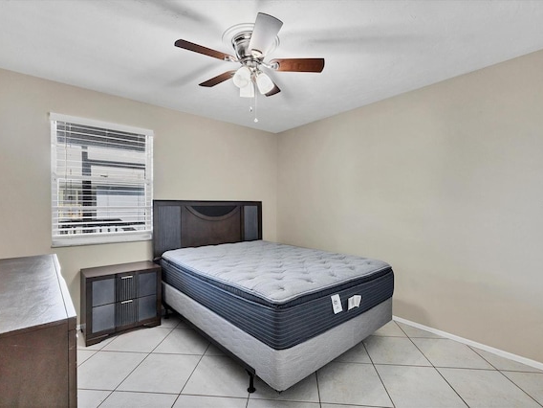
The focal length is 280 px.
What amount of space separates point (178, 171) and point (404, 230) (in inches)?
111

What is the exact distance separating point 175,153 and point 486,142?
332 cm

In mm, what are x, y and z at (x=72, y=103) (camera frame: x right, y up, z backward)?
(-2045, 1024, -2823)

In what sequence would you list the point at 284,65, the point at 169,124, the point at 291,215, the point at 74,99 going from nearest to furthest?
the point at 284,65, the point at 74,99, the point at 169,124, the point at 291,215

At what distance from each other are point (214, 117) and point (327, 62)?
6.33 feet

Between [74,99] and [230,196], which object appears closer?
[74,99]

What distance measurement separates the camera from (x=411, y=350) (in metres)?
2.49

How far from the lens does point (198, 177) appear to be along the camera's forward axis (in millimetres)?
3750

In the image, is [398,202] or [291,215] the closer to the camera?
[398,202]

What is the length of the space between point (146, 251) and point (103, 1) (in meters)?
2.48

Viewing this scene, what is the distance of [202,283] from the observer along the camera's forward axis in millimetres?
2369

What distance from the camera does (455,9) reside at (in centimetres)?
173

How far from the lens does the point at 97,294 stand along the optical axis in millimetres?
2599

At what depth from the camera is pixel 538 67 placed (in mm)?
2207

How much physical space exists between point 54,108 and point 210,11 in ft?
6.71

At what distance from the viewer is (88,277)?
100 inches

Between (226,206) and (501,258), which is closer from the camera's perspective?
(501,258)

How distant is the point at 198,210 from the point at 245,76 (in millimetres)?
2135

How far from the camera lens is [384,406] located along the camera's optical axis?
178 centimetres

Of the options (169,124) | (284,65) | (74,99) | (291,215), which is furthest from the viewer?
(291,215)

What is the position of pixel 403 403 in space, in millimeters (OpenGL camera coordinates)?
(864, -1301, -1805)

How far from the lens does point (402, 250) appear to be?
3062 mm

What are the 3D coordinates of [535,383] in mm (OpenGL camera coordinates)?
(1924, -1306, -2017)
